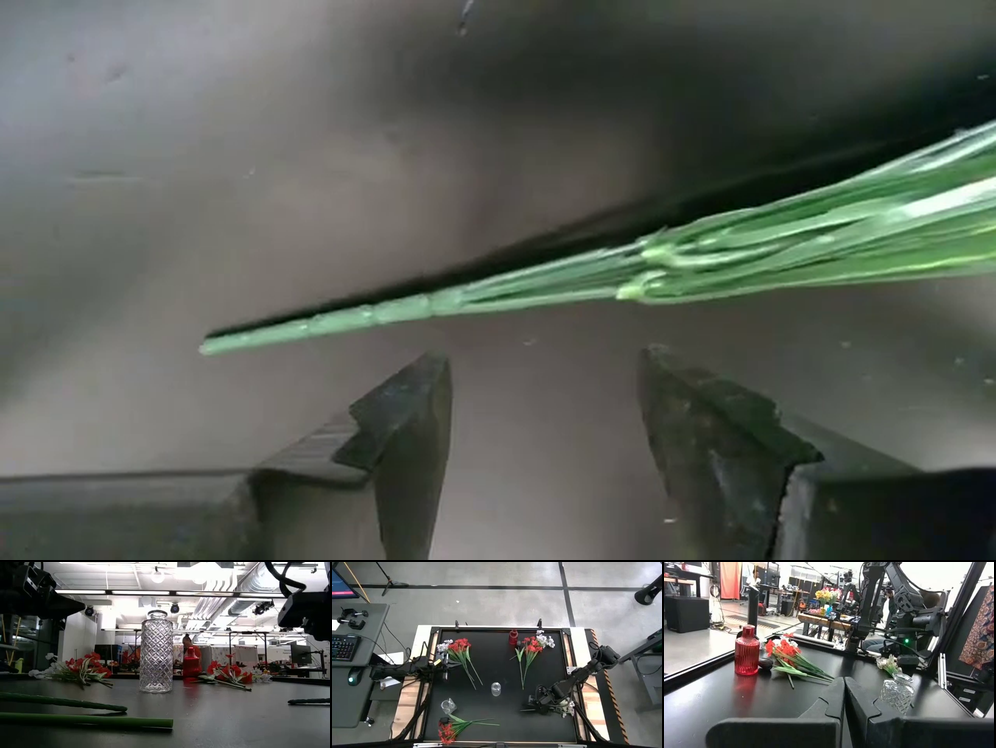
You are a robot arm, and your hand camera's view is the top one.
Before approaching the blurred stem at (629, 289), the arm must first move 0.019 m to the right and 0.011 m up.
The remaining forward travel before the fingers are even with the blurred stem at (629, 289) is 0.017 m.
